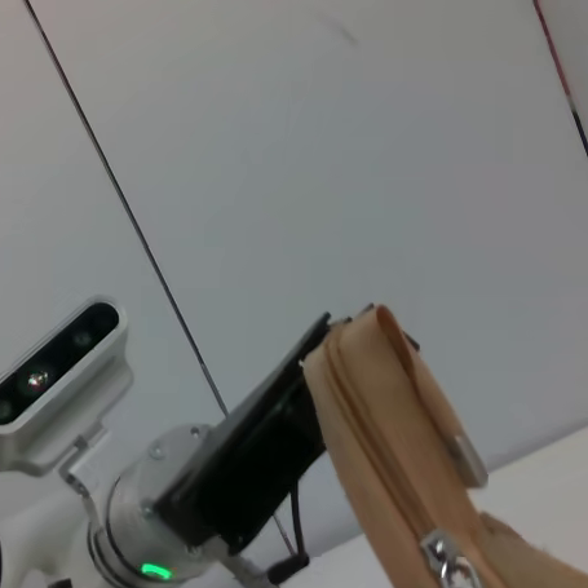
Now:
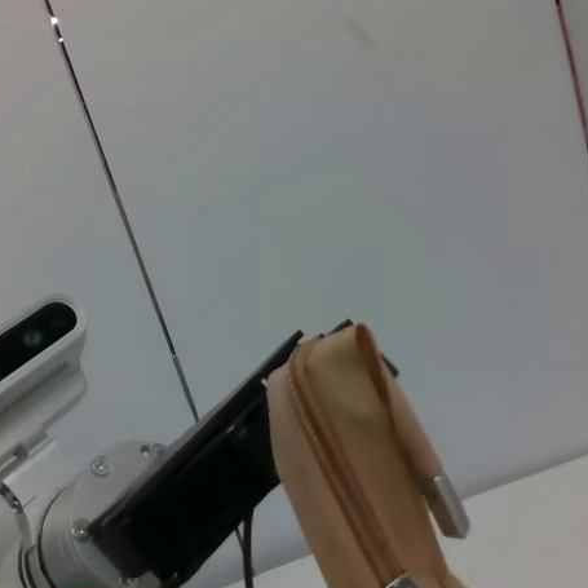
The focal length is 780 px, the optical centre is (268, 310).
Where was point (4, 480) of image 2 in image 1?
[70, 469]
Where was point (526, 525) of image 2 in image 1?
[558, 488]
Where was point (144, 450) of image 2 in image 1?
[193, 432]
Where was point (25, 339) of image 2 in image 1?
[75, 340]
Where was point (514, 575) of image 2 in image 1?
[551, 535]
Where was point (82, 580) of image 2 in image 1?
[151, 553]
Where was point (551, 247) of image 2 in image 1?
[552, 220]
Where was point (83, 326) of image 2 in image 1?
[125, 322]
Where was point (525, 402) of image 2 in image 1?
[544, 372]
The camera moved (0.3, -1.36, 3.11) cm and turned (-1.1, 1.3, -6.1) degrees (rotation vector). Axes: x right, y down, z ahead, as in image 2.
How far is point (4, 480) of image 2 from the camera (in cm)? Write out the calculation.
Same point in image 1: (70, 469)
Lens distortion: small
With the camera's turn undone = (70, 469) rotated by (1.1, -1.3, 6.1) degrees = (37, 432)
Shift in y = 432 - 480 = -48 px
Pixels from centre = 432 - 310 = 122 px
Depth = (focal length * move down - pixels from centre * move ahead) / shift = (780 * (-1.36) - 122 * 3.11) / (-48) = (-1060.8 - 379.42) / (-48) = -1440.22 / (-48) = 30.0 cm
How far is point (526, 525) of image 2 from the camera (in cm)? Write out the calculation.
Same point in image 1: (558, 488)
Lens distortion: small
With the camera's turn undone = (558, 488) rotated by (1.1, -1.3, 6.1) degrees = (517, 499)
Shift in y = 499 - 525 = -26 px
Pixels from centre = 499 - 310 = 189 px
Depth = (focal length * move down - pixels from centre * move ahead) / shift = (780 * (-1.36) - 189 * 3.11) / (-26) = (-1060.8 - 587.79) / (-26) = -1648.59 / (-26) = 63.4 cm
